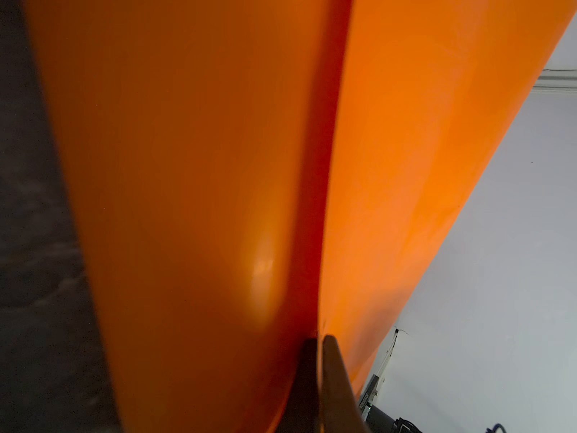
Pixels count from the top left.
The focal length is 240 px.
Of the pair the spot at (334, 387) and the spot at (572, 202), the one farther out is the spot at (572, 202).
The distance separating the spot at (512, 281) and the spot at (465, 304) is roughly 129 mm.
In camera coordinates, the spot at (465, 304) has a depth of 636 mm.
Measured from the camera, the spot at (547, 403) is 542 mm away.
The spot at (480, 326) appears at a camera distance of 617 mm.
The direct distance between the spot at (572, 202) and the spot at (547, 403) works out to 470 mm.
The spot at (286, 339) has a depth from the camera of 89 mm.
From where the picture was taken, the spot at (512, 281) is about 570 mm away.
